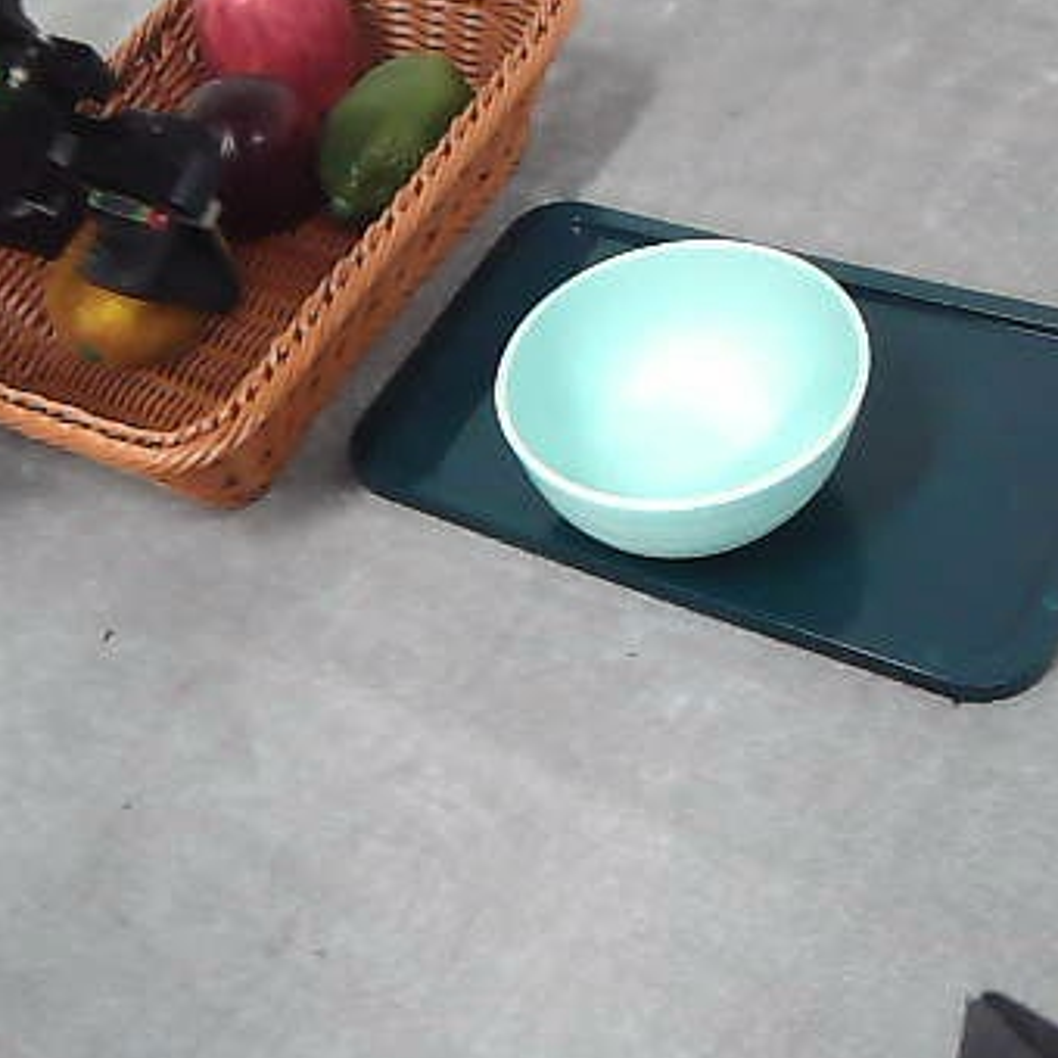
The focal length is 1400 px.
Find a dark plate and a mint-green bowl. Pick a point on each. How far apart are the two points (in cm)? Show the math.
Dark plate: at (981, 552), depth ≈ 45.8 cm
Mint-green bowl: at (683, 390), depth ≈ 50.7 cm
Difference in the image plane ≈ 10.9 cm
Depth difference = 50.7 − 45.8 = 4.9 cm
Total distance = √(difference in the image plane² + depth difference²) = √(10.9² + 4.9²) = 12.0 cm
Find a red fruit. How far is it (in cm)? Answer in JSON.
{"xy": [269, 23], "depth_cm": 59.1}
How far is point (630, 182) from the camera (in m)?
0.597
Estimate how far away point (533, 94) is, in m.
0.585
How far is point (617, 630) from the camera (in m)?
0.477
